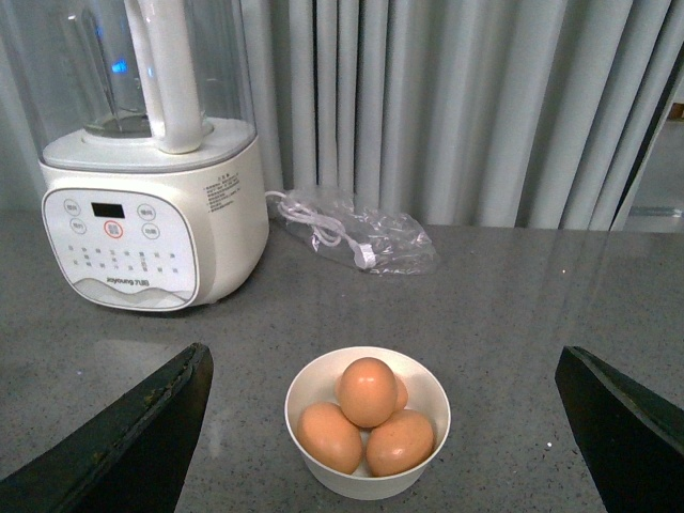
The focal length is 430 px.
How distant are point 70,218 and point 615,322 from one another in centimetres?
57.2

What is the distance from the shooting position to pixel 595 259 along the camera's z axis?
0.59m

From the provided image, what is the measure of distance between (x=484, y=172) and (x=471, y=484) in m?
0.48

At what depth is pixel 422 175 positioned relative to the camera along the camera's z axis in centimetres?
67.1

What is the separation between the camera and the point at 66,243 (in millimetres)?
410

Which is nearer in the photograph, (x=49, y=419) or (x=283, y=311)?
(x=49, y=419)

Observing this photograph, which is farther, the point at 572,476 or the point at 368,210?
the point at 368,210

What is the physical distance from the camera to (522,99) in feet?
1.89

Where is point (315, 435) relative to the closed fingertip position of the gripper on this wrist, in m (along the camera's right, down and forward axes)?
(-0.026, 0.097, 0.192)

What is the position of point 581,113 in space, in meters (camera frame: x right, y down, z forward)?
(0.327, -0.203, 0.576)

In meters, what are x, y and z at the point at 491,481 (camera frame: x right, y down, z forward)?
(0.108, 0.159, 0.306)

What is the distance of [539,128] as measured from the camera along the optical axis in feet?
2.01

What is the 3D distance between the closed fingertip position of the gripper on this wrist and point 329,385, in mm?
260

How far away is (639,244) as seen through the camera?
624 mm

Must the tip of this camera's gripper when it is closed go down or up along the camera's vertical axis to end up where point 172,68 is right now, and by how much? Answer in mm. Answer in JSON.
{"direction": "up", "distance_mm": 181}

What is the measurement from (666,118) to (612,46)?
13.7 centimetres

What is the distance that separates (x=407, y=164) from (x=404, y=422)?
1.444ft

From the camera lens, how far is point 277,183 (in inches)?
25.96

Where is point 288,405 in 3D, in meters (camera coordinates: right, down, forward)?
(-0.040, 0.104, 0.308)

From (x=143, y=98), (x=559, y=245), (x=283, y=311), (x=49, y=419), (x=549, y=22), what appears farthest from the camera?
(x=559, y=245)

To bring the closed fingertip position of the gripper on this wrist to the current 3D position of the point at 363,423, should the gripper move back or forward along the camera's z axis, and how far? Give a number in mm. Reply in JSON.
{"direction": "forward", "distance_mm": 189}

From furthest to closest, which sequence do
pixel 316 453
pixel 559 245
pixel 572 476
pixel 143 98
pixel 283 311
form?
pixel 559 245
pixel 283 311
pixel 143 98
pixel 572 476
pixel 316 453

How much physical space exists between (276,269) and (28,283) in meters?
0.30

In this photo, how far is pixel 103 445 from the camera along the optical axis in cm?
6.7

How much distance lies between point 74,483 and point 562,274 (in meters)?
0.59

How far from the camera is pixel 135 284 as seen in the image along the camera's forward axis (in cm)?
42.2
